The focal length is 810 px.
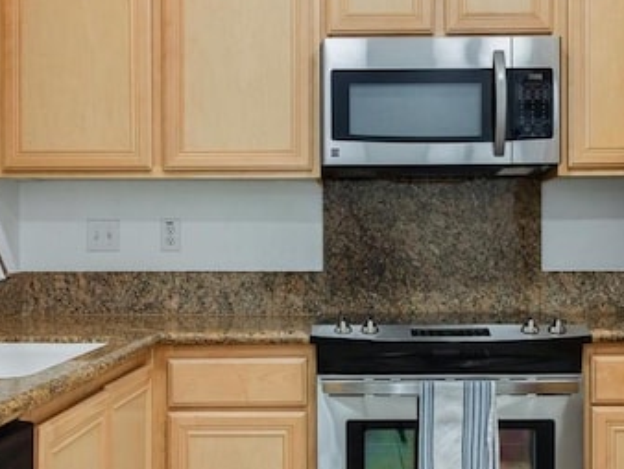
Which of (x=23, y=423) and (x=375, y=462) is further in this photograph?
(x=375, y=462)

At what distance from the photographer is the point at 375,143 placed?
2527 mm

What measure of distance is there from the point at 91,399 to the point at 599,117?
1.78m

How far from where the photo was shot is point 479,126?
252 cm

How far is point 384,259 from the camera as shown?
115 inches

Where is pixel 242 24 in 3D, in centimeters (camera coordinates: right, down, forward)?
(-22, -67, 268)

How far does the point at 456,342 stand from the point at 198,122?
43.4 inches

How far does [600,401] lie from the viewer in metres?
2.30

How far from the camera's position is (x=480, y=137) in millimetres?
2512

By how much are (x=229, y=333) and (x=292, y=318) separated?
0.48 metres

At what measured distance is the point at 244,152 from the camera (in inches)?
105

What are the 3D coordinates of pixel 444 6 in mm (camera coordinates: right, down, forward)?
(425, -730, 2640)

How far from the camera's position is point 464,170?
2.66 m

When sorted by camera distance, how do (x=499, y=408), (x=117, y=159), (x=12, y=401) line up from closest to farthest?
(x=12, y=401), (x=499, y=408), (x=117, y=159)

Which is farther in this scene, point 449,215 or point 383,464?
point 449,215

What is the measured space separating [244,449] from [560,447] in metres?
0.91

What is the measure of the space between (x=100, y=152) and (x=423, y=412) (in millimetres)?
1339

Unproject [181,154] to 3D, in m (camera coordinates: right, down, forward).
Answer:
(-0.42, -0.26, 2.69)

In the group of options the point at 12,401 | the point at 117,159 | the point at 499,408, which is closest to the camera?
the point at 12,401

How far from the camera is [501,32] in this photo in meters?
2.63

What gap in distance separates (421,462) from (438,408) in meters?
0.16

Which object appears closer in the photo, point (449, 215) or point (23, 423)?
point (23, 423)

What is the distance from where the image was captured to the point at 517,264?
2.89 m
